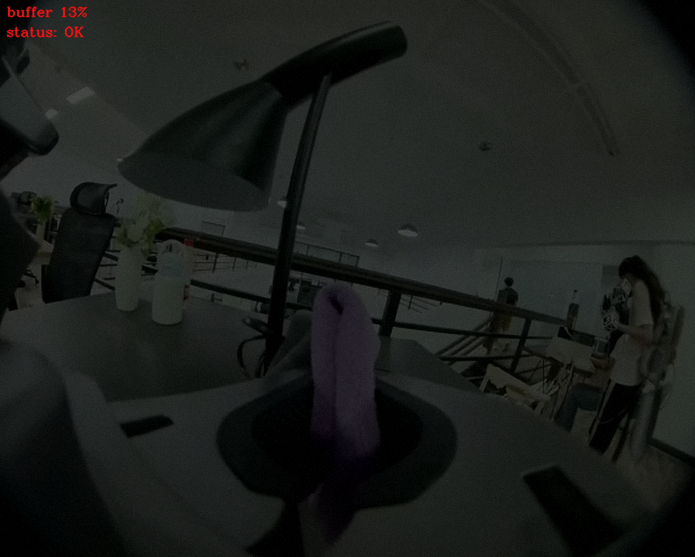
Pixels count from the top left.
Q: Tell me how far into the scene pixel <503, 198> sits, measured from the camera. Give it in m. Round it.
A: 3.1 m.
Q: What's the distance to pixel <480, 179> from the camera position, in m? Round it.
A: 3.4 m.
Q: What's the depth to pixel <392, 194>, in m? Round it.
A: 5.1 m.
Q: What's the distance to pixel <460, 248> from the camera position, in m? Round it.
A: 4.5 m.
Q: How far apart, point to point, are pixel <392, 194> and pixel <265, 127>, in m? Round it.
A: 5.6 m.
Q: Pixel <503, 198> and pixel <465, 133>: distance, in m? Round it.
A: 1.6 m.
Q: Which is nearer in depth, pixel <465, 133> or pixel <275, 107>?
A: Pixel <275, 107>.
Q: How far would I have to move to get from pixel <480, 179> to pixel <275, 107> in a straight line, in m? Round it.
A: 5.0 m.
